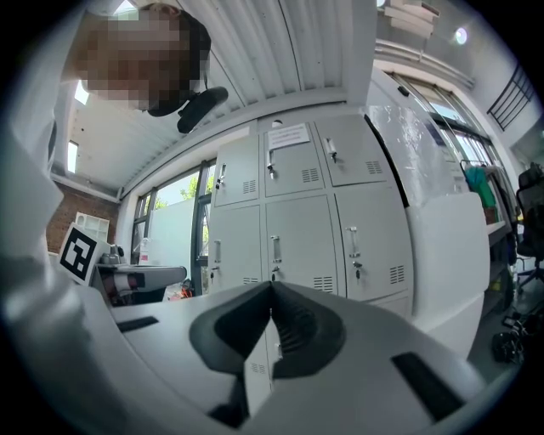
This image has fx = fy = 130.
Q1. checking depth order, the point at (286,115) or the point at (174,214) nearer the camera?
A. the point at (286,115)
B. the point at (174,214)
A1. A

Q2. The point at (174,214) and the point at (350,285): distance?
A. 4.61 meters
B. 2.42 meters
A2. B

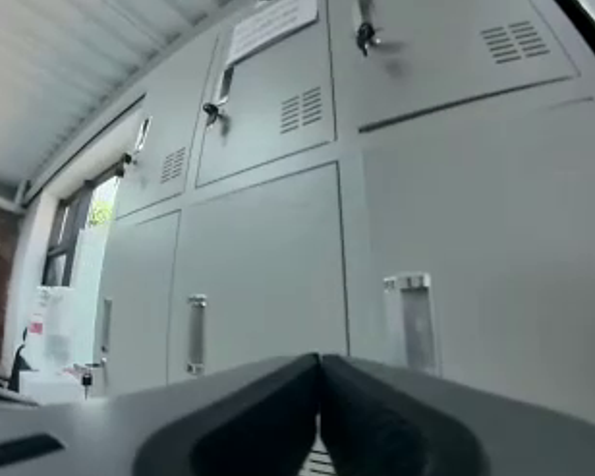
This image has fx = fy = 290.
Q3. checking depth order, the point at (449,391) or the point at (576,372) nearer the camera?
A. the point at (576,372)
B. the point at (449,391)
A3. B

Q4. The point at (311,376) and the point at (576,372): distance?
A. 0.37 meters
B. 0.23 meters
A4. B

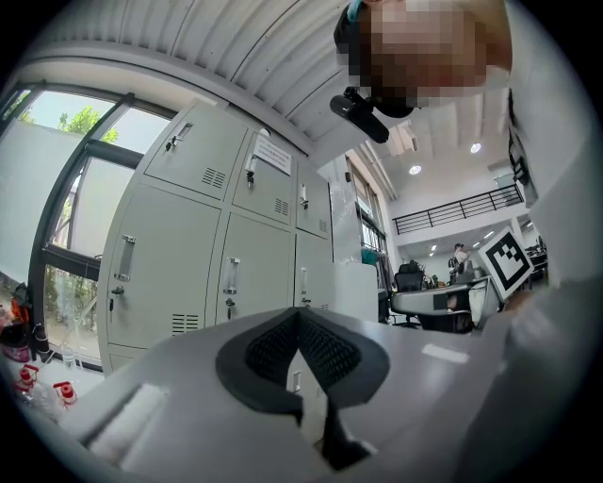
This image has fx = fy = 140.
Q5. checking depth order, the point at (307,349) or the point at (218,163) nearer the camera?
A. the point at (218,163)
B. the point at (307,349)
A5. B

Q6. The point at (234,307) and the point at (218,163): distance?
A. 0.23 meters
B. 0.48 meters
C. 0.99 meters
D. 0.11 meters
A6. B

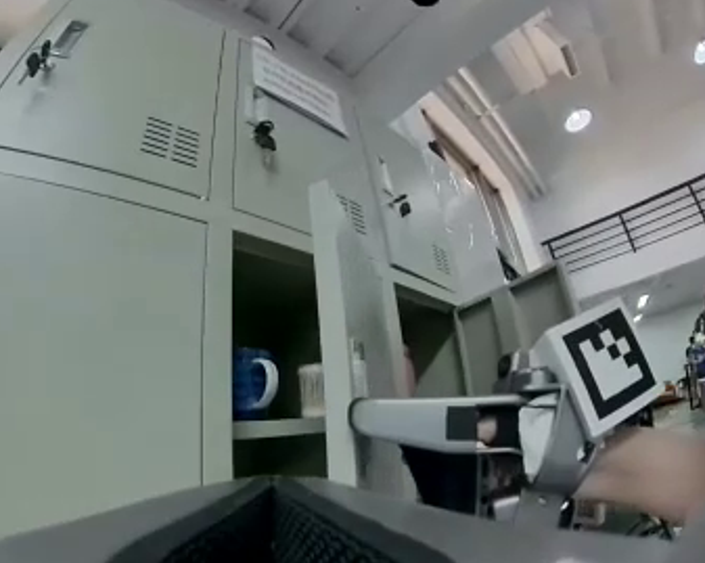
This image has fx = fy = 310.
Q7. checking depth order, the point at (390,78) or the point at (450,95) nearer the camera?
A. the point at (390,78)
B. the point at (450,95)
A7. A

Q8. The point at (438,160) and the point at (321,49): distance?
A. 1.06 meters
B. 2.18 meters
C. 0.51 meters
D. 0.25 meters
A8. A

